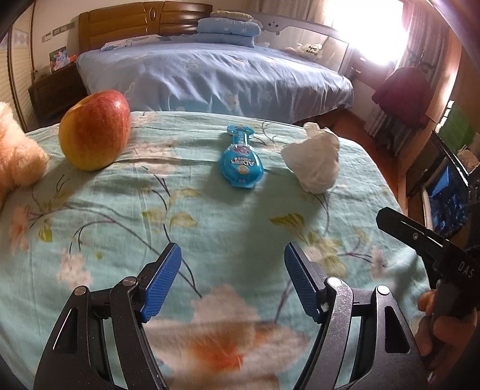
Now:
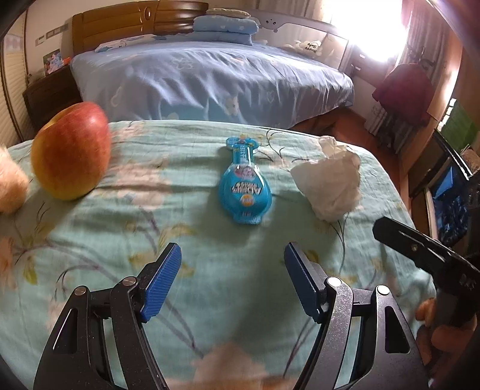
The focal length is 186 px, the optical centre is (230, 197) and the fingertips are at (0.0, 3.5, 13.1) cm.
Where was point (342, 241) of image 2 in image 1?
[326, 210]
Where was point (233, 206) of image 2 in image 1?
[232, 175]
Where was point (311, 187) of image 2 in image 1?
[297, 163]
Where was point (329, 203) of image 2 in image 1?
[312, 175]
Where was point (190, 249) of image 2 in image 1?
[195, 206]
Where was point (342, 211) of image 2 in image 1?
[323, 181]
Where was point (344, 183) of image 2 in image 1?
[322, 157]
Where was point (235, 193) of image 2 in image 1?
[233, 164]
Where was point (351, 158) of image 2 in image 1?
[329, 138]
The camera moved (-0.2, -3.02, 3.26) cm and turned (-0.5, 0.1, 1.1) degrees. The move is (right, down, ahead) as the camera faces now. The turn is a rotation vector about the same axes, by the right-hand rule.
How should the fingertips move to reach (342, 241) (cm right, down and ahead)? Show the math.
In image 1: (326, 210)
Lens distortion: too large to triangulate
Depth ≈ 14.7 cm
Right of the camera ≈ 10.4 cm
Down from the camera ≈ 4.1 cm
From the fingertips = (right, down, depth) - fingertips = (10.4, 4.1, 14.7) - (0.0, 3.5, 13.1) = (10.4, 0.6, 1.6) cm
If I closed now, would that point be between the fingertips? no
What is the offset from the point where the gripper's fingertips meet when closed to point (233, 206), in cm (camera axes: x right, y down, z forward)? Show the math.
In image 1: (232, 175)
Lens distortion: small
With the camera's turn undone = (232, 175) rotated by (0.5, -0.1, -1.1) degrees = (231, 173)
Parallax in y = 173 - 206 = -33 px
Pixels from centre = 173 - 197 = -24 px
Depth = (focal length × move down - pixels from centre × move ahead) / parallax = (186 × (-3.02) - (-24) × 3.26) / (-33) = (-561.72 - (-78.24)) / (-33) = -483.48 / (-33) = 14.7 cm
Right of the camera = (x - centre x) × depth / focal length = (233 - 230) × 14.7 / 186 = 0.2 cm
Down from the camera = (y - centre y) × depth / focal length = (206 - 197) × 14.7 / 186 = 0.7 cm
From the fingertips = (right, down, depth) - fingertips = (0.2, 0.7, 14.7) - (0.0, 3.5, 13.1) = (0.2, -2.8, 1.6) cm
If I closed now, would that point be between the fingertips? no
